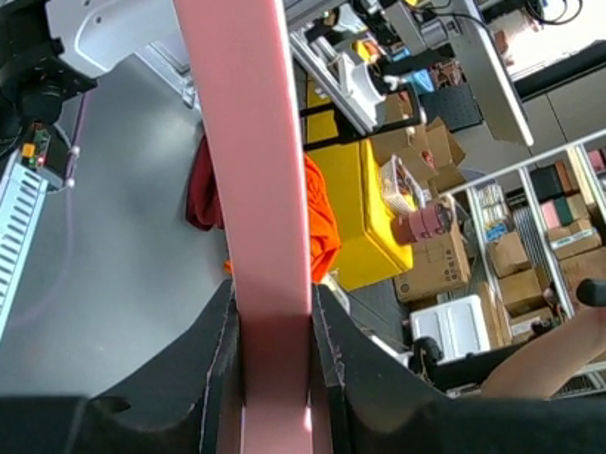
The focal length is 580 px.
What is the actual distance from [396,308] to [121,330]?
11.348 feet

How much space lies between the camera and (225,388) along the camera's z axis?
0.286 ft

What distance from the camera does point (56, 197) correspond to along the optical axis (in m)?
0.589

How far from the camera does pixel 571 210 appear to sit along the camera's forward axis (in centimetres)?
424.1

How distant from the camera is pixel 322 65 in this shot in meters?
1.433

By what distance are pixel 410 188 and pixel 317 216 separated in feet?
8.189

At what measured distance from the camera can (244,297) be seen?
0.373 feet

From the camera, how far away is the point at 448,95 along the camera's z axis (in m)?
6.111

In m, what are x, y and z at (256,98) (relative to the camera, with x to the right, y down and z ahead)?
(-0.008, -0.021, 0.093)

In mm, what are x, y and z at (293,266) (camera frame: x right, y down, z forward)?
(-2, 8, 111)

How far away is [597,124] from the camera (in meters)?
4.695

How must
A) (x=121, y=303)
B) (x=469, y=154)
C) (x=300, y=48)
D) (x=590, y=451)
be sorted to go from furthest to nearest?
(x=469, y=154) > (x=300, y=48) > (x=121, y=303) > (x=590, y=451)

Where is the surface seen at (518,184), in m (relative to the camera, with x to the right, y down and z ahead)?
(1.746, -0.350, 4.717)

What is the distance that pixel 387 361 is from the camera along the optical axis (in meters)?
0.089

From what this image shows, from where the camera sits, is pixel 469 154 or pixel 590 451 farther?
pixel 469 154

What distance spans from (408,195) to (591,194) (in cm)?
175.5

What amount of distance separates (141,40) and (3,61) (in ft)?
0.370

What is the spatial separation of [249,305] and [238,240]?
0.015 meters

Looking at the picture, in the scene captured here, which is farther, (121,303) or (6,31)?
(121,303)

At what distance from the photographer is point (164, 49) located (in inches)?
32.97

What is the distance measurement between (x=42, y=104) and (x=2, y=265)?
151mm

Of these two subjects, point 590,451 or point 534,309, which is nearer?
point 590,451

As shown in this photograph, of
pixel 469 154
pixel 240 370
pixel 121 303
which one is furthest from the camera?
pixel 469 154
